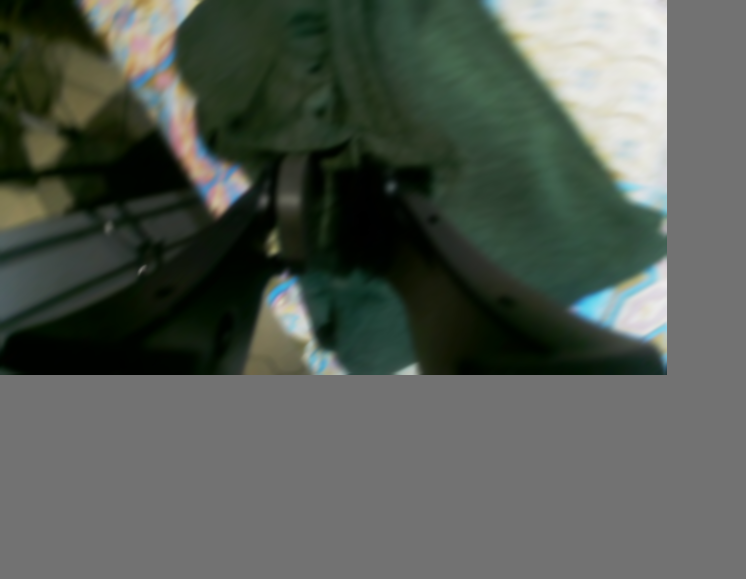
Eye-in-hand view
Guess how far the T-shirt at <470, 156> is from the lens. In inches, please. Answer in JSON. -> {"result_in": 5.6}
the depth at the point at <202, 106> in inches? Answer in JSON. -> {"result_in": 6.5}
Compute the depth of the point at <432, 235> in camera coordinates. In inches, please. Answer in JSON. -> {"result_in": 2.9}
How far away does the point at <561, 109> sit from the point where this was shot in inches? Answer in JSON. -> {"result_in": 5.4}
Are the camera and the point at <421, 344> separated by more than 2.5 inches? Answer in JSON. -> {"result": true}
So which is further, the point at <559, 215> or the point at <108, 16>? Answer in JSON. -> {"result": "point at <108, 16>"}
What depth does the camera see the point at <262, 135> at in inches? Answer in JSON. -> {"result_in": 6.4}
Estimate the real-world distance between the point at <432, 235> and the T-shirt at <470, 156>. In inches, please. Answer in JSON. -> {"result_in": 3.3}
